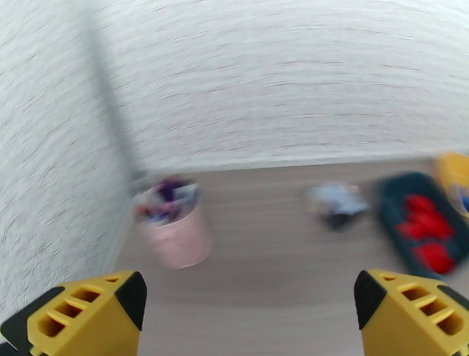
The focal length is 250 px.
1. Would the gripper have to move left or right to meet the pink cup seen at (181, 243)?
left
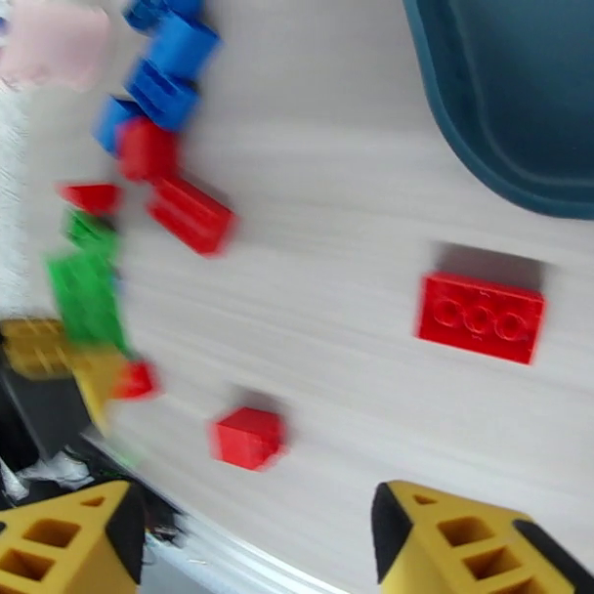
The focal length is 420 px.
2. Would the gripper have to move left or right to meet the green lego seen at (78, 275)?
left
